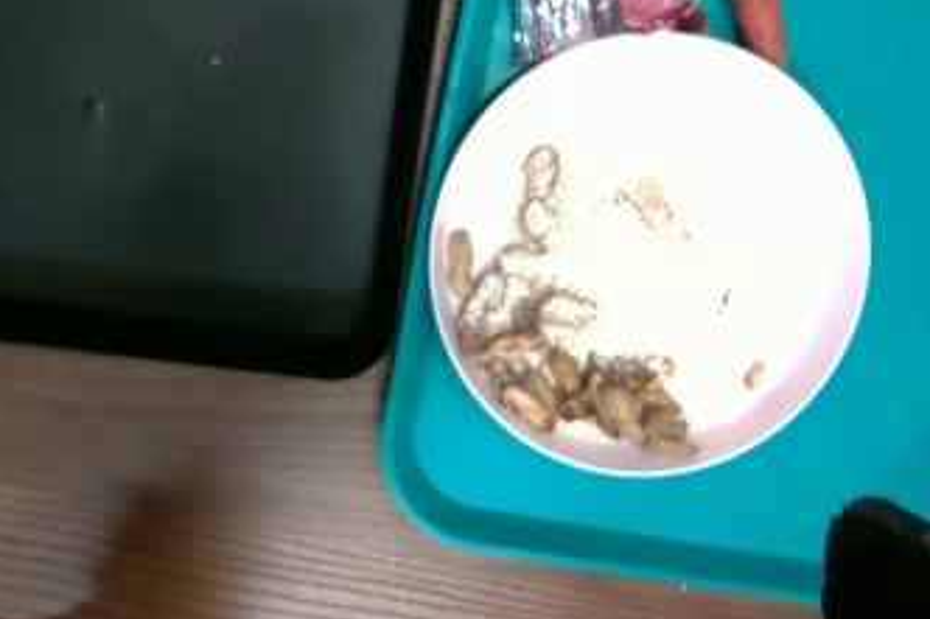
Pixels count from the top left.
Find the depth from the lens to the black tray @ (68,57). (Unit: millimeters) ~375 millimeters
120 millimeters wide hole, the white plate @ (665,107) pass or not No
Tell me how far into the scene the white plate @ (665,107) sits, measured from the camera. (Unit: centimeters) ~38.3 centimeters
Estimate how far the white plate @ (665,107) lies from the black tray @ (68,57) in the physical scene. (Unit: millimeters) ~249 millimeters
